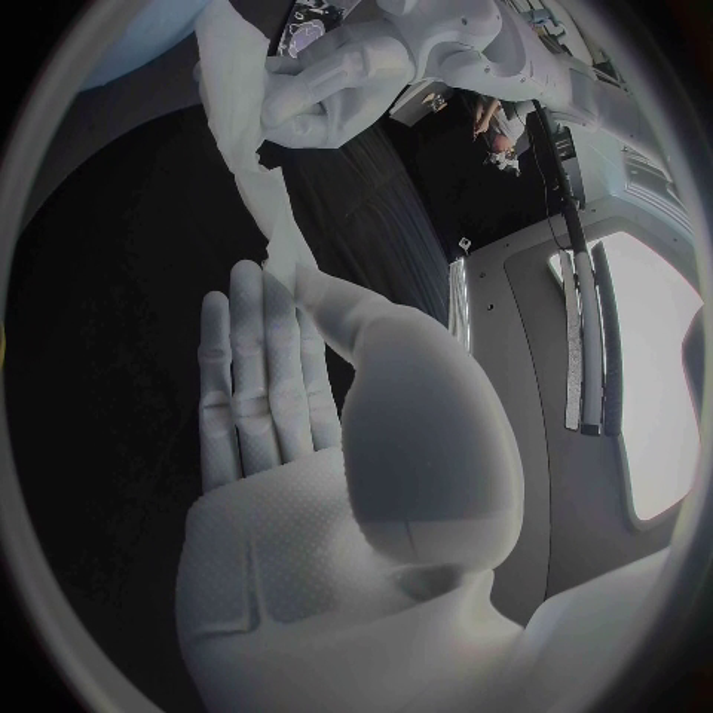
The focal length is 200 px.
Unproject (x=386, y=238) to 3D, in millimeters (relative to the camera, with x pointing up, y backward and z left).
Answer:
(603, -1187, -233)

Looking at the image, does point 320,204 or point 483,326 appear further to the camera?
point 483,326

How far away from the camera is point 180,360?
1.188ft

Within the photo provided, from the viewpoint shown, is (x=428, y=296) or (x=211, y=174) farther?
(x=428, y=296)

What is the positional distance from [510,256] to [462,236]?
2.286 ft

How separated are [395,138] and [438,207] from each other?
875 mm

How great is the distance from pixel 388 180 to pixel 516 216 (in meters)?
1.85

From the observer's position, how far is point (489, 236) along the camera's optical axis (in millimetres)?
2131

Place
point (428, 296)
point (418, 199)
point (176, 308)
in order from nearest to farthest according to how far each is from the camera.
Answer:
point (176, 308)
point (428, 296)
point (418, 199)

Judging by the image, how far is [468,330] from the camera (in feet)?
5.65

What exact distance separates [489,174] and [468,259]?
3.128ft

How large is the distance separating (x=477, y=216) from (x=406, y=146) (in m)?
1.14

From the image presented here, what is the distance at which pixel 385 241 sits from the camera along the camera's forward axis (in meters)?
1.16

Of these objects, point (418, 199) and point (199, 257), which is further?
point (418, 199)

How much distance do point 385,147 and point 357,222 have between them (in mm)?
1310

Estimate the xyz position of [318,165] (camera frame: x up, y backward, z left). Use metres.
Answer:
(0.745, -0.804, 0.156)

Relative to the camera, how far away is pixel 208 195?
0.43m

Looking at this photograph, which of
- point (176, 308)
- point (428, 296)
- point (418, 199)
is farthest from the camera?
point (418, 199)

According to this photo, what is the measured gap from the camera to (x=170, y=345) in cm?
34.6

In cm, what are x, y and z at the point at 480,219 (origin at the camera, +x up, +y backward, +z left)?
(142.2, -204.6, -168.6)

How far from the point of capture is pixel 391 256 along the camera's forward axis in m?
1.18

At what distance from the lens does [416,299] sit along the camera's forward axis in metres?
1.37

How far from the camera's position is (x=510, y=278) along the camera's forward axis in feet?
5.45
